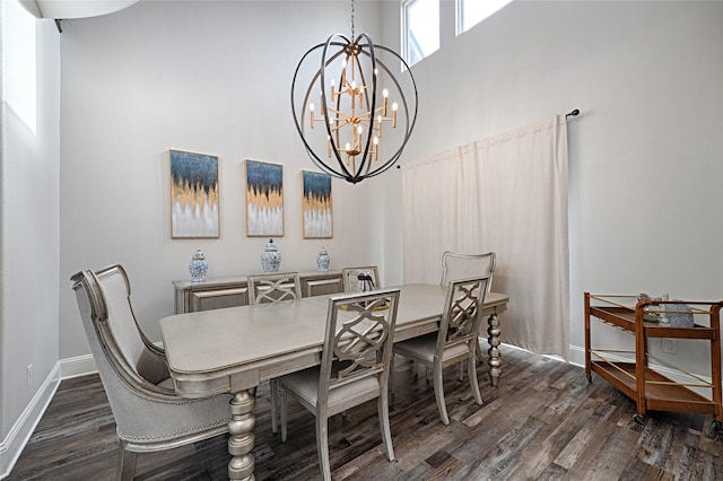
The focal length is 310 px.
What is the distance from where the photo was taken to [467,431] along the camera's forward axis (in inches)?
75.5

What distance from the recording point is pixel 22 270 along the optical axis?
1.90 meters

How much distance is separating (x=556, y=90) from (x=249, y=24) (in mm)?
3544

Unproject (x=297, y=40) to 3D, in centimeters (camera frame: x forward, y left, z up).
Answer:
(416, 86, 269)

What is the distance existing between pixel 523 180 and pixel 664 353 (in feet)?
6.00

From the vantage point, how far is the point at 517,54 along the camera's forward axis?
10.9 feet

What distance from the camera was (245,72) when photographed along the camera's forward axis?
3.73 m

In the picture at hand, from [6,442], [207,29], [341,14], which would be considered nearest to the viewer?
[6,442]

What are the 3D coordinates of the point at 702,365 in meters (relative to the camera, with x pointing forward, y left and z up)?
(2.25, -2.47, -0.90)

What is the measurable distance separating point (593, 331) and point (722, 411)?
1.02m

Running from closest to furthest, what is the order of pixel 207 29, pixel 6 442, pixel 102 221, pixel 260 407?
1. pixel 6 442
2. pixel 260 407
3. pixel 102 221
4. pixel 207 29

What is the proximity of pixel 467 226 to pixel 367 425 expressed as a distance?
8.24 feet

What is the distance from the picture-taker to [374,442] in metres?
1.82

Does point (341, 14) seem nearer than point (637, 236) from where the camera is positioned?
No

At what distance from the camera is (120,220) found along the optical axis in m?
2.96

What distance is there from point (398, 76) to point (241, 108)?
8.12 feet

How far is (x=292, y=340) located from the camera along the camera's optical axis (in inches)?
58.3

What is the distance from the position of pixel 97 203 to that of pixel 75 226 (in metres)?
0.26

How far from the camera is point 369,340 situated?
5.18ft

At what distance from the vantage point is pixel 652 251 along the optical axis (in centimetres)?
246

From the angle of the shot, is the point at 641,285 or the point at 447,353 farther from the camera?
the point at 641,285

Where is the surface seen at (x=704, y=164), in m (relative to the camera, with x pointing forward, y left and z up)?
(2.22, -2.46, 0.55)

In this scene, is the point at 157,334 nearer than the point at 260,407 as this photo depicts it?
No
